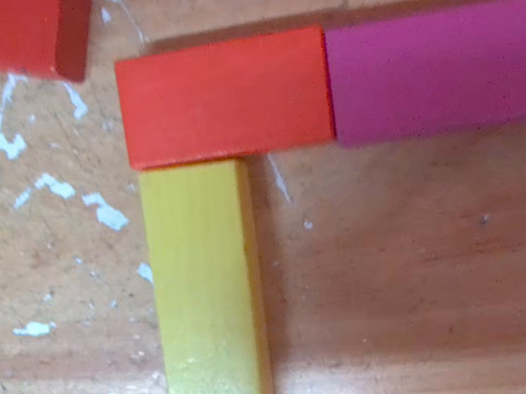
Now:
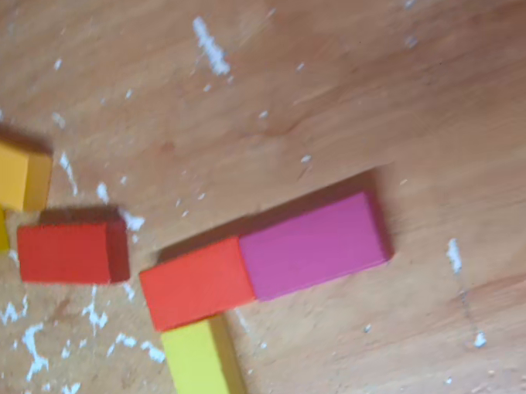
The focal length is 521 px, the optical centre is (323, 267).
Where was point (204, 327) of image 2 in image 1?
[227, 173]
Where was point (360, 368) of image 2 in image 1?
[460, 278]
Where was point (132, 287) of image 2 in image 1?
[87, 96]
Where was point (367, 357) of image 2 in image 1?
[475, 262]
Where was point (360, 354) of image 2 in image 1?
[465, 257]
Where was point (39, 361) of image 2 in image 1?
out of view
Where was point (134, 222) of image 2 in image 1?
out of view
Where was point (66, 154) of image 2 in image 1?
out of view
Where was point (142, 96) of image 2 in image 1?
out of view
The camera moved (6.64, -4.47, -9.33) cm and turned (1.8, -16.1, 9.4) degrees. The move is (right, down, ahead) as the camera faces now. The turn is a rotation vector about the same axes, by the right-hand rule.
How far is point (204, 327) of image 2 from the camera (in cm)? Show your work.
Same point in image 1: (227, 173)
Lens distortion: small, but non-square pixels can throw off triangulation
Estimated depth ≈ 24.2 cm
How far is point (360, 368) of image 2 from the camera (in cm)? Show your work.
Same point in image 1: (460, 278)
Lens distortion: small, but non-square pixels can throw off triangulation
Estimated depth ≈ 23.2 cm
